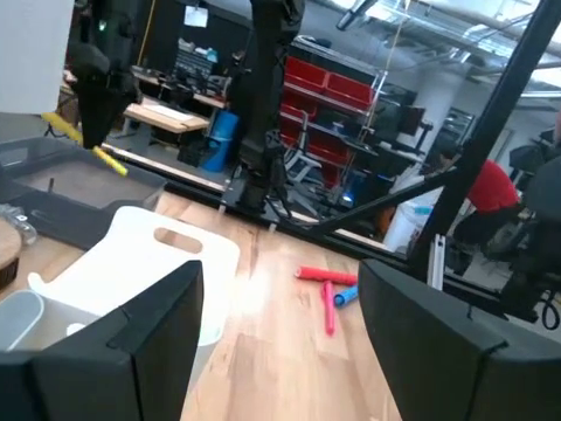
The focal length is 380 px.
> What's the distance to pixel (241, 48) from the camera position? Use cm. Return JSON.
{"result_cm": 471.6}
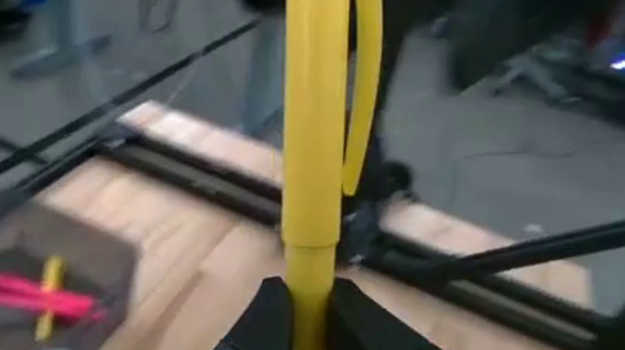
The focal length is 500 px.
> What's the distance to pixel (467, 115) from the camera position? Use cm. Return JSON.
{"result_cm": 324.9}
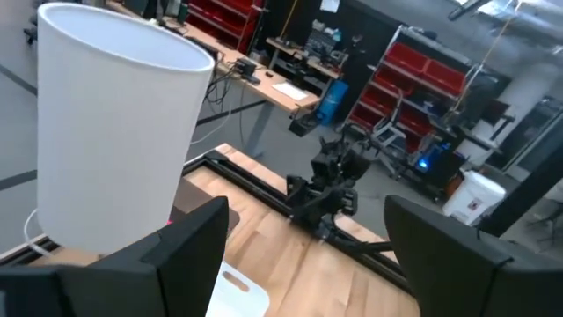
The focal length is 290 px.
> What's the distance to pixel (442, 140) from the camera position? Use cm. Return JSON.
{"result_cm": 417.8}
